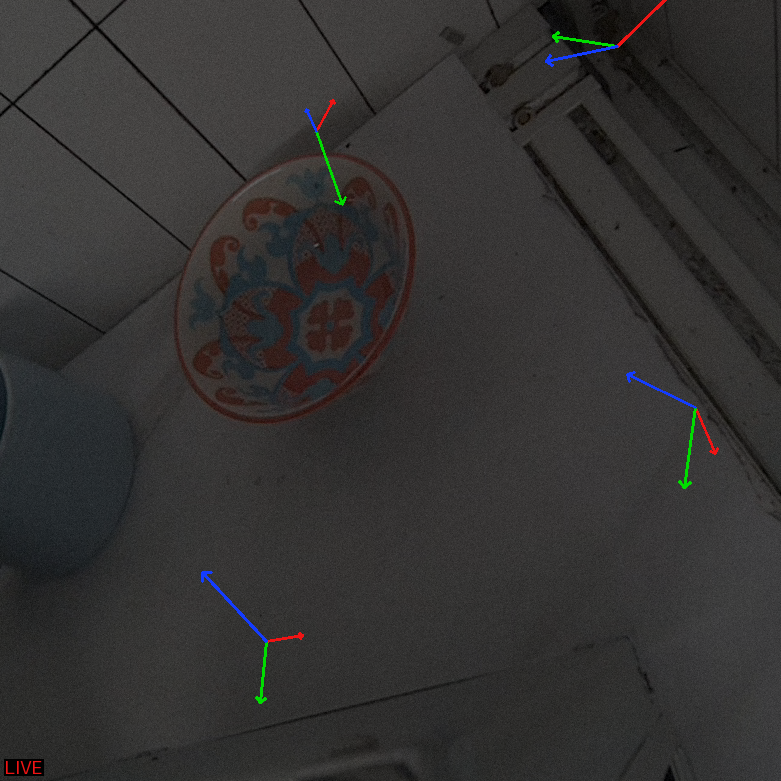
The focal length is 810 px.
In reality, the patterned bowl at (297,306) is 10.3cm wide.
